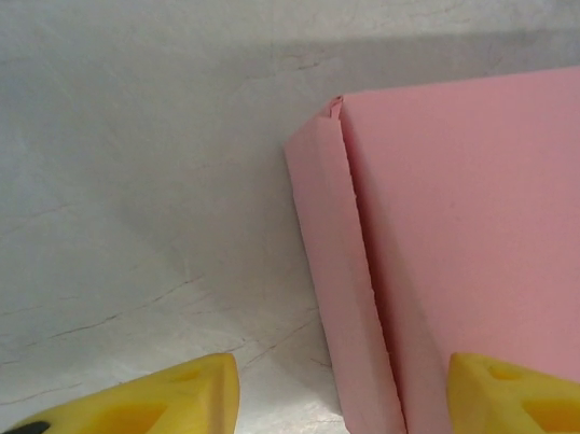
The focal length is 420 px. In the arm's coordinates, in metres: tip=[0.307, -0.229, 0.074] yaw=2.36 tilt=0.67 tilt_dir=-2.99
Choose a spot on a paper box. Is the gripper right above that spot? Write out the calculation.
Paper box: at (501, 218)
Going straight down, the gripper lands at: (272, 331)
Offset right in the picture ~ 0.049 m
Offset up in the picture ~ 0.036 m
Picture right, in the arm's axes = (cos(yaw), sin(yaw)) = (cos(2.36), sin(2.36)) = (-0.710, 0.704)
Picture up, in the arm's axes = (-sin(yaw), cos(yaw)) = (-0.704, -0.710)
Move = offset right * picture right + offset up * picture up = 0.049 * (-0.710, 0.704) + 0.036 * (-0.704, -0.710) = (-0.060, 0.009) m
New position = tip + move = (0.307, -0.229) + (-0.060, 0.009) = (0.247, -0.220) m
Distance to move = sqrt((-0.060)**2 + 0.009**2) = 0.061 m
Lined up (within 0.02 m)? 0.061 >= 0.02, so no
